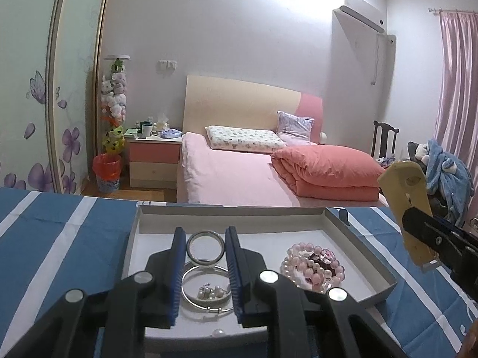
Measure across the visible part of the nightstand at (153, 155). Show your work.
Physical span ≈ 47.1 cm
Opposite edges: (152, 187), (154, 135)
Span in pixels = sqrt((154 - 152)^2 + (187 - 135)^2) = 52 px
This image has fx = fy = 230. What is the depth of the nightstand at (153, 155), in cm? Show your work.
Depth = focal length * physical span / span in pixels = 230 * 47.1 / 52 = 208.3 cm
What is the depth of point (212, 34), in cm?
189.1
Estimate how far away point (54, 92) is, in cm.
116.0
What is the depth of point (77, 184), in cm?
175.3
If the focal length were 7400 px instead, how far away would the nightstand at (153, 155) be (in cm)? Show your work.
Depth = focal length * physical span / span in pixels = 7400 * 47.1 / 52 = 6702.7 cm
